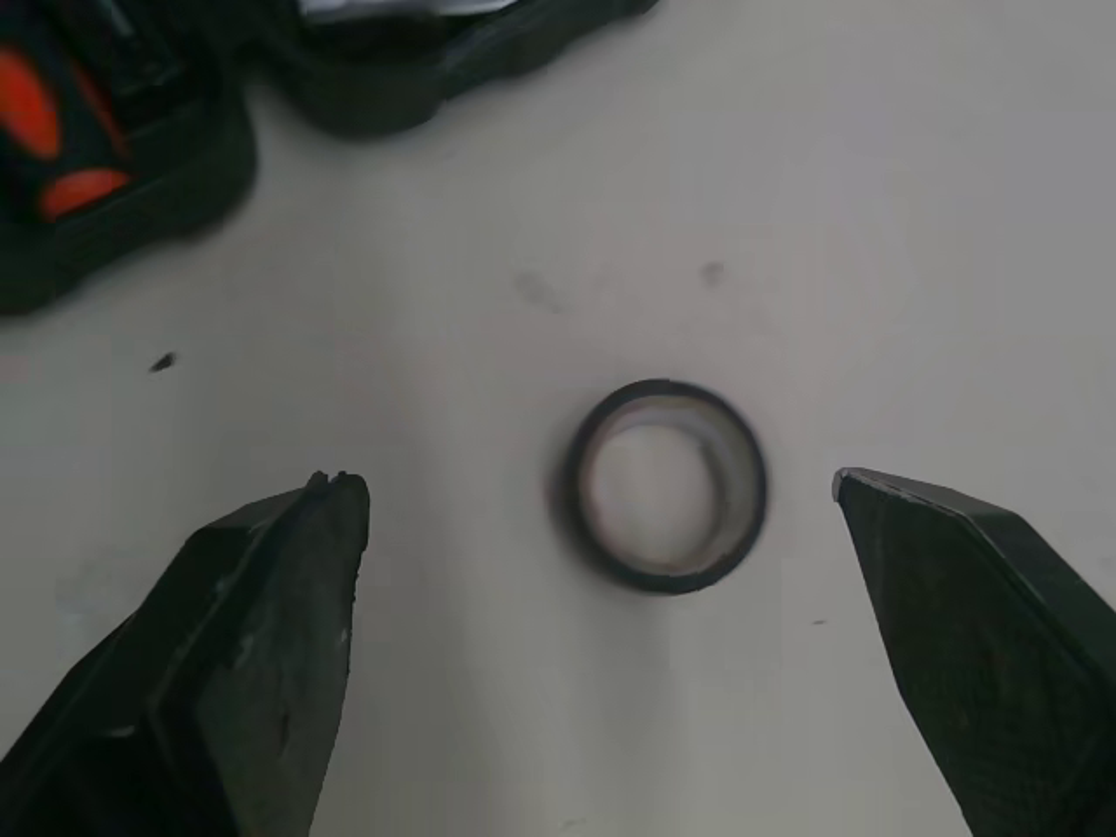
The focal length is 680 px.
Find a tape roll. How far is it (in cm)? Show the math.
Pixel: (665, 483)
Endpoints: (665, 381), (665, 593)
Size in pixels = 593 - 381 = 212 px
True size ~ 5.3 cm
Depth = focal length * true size / size in pixels = 680 * 5.3 / 212 = 17.0 cm
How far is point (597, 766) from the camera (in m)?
0.143
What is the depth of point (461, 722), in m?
0.141
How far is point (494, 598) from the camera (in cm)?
15.5
